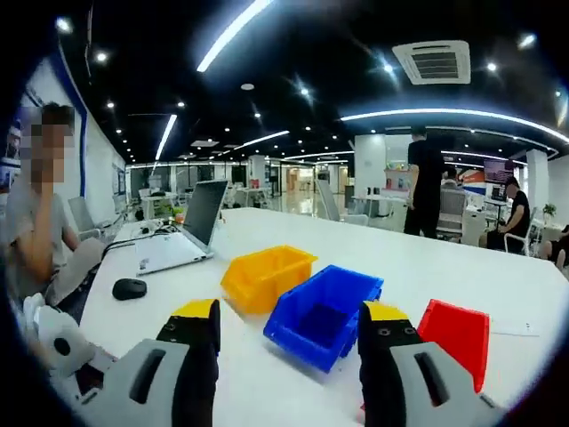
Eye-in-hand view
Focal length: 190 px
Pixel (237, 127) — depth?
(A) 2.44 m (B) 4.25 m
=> B
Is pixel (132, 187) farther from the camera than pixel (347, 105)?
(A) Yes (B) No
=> A
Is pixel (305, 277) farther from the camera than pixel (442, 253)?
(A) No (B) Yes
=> A
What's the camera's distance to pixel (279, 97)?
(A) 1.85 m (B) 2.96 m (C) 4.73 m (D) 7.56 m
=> B
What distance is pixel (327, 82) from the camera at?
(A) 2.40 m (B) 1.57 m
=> A
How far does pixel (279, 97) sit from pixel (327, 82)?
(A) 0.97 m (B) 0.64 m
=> A
